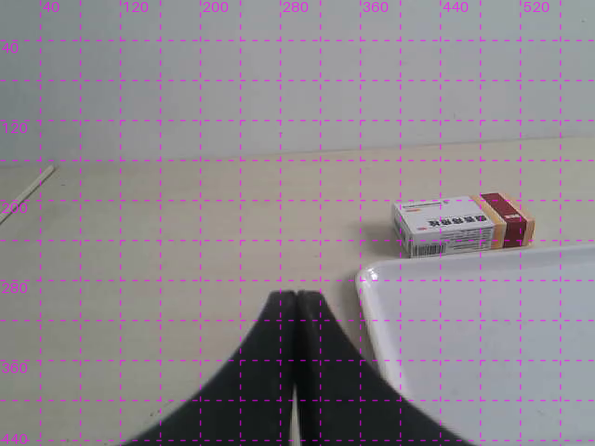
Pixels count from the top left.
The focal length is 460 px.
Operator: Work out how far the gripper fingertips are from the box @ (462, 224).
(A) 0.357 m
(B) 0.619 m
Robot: A
